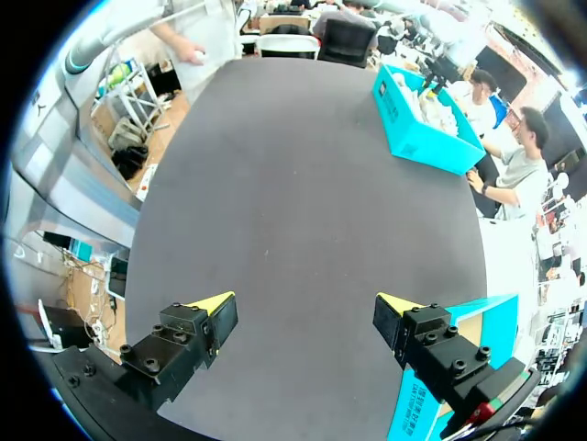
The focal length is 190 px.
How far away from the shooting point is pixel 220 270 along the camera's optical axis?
13.22 inches

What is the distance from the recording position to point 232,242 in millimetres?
357

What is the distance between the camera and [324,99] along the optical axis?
53.1 centimetres

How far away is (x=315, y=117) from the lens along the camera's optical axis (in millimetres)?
495

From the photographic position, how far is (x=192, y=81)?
0.60m

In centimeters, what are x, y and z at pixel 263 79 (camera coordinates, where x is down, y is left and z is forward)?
(-54.7, 15.9, 55.7)

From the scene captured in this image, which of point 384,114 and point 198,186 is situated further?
point 384,114

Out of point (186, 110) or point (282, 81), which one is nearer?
point (282, 81)

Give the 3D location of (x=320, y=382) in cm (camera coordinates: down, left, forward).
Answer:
(30.0, -2.7, 28.0)

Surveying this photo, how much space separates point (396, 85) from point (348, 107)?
17.7 centimetres

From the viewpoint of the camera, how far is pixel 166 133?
1.36m

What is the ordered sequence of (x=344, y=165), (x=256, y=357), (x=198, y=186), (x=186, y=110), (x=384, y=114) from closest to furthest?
(x=256, y=357) → (x=198, y=186) → (x=344, y=165) → (x=384, y=114) → (x=186, y=110)

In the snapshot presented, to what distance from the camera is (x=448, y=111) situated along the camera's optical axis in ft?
1.50

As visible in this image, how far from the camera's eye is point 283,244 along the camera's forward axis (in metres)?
0.36

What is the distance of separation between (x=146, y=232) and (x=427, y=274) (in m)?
0.66

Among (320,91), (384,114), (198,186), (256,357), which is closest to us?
(256,357)

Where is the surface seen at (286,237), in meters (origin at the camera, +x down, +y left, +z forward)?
(0.022, 0.038, 0.370)

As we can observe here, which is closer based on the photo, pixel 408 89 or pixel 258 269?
pixel 258 269

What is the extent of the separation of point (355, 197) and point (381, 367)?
37.7 cm

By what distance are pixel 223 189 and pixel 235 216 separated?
0.239 ft

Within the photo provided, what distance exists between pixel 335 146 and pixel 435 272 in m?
0.40

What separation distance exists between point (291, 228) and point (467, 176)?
66.4 centimetres

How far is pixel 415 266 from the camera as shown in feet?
1.23
